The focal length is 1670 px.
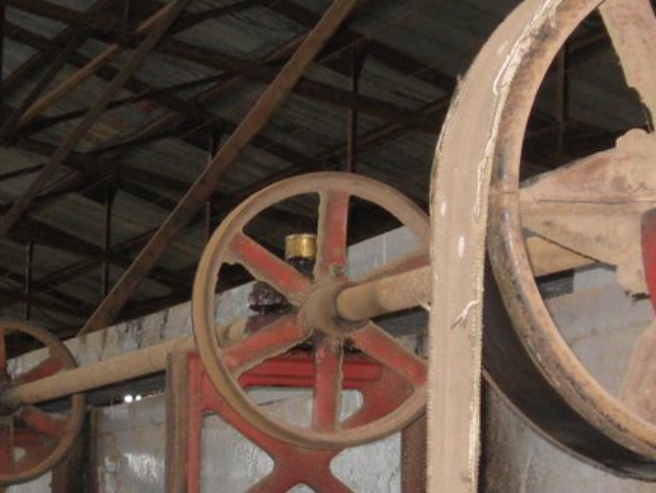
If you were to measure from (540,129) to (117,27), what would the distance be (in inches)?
160

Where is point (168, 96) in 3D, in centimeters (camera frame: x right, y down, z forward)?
(-149, -141, 1563)

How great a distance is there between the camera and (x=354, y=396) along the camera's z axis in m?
4.90

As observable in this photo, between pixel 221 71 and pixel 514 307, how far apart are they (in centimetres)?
1223

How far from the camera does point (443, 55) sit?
44.7 ft

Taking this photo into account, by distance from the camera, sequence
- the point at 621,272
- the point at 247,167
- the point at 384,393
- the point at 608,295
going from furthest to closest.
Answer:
1. the point at 247,167
2. the point at 384,393
3. the point at 608,295
4. the point at 621,272

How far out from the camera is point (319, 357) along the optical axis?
14.4 feet

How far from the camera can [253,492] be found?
15.6 ft

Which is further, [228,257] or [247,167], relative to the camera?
[247,167]

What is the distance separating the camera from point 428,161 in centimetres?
1574

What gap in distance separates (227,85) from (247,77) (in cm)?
156

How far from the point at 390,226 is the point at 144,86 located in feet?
18.0

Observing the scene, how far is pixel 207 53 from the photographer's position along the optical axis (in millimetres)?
13137

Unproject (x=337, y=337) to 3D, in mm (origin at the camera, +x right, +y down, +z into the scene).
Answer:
(25, 237, 4350)

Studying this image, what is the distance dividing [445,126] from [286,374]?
8.40ft

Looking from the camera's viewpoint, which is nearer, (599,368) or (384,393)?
(599,368)

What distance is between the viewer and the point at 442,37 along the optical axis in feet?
43.6

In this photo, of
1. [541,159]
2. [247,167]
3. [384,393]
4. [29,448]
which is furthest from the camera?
[247,167]

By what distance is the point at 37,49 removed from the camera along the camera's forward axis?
51.9 ft

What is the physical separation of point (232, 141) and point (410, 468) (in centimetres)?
313

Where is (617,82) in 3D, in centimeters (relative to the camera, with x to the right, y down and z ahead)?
(219, -124, 1299)

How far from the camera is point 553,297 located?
3887 mm

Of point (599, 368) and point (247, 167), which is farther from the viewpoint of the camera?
point (247, 167)
